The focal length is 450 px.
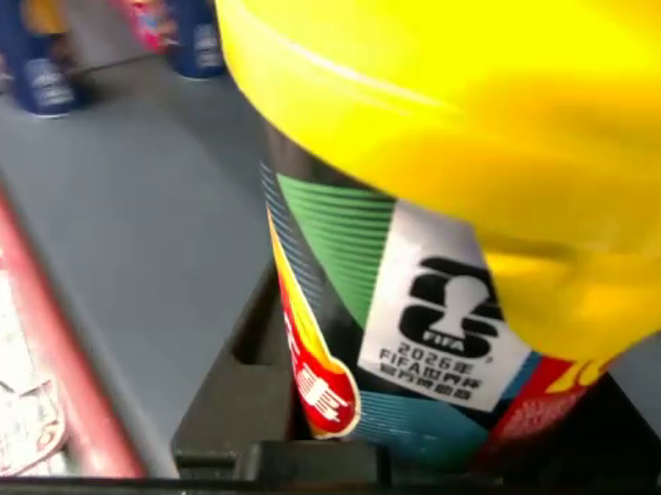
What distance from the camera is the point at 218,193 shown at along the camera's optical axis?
0.353m

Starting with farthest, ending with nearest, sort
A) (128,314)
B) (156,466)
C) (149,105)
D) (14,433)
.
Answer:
(14,433) > (149,105) > (128,314) > (156,466)

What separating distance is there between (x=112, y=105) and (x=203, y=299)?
23.2 centimetres

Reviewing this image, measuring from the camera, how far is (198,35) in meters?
0.408

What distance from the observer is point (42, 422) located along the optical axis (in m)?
1.121

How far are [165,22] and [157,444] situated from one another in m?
0.346

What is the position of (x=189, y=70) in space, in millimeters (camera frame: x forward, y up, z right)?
(433, 166, -131)

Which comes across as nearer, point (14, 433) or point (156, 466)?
point (156, 466)

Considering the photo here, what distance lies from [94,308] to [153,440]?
94mm

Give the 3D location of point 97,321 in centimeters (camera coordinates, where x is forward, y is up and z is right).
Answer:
(27.3, -4.3, -13.6)

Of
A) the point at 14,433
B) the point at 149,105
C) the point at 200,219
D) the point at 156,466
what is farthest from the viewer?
the point at 14,433

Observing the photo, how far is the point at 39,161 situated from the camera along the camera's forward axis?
0.360 m

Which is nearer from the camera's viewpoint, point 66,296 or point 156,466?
point 156,466

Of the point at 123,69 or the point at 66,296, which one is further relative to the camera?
the point at 123,69

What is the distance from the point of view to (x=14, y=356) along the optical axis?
1222mm

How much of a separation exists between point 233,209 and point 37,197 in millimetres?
138

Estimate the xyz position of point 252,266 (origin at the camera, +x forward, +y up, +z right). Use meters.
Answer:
(0.309, -0.013, -0.051)

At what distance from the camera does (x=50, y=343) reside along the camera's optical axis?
273 mm

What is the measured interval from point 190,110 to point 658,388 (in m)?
0.419

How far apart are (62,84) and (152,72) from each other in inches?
3.71

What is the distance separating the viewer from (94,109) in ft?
1.339

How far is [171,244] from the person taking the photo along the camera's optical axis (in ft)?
1.041

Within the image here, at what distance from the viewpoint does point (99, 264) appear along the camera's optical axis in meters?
0.301
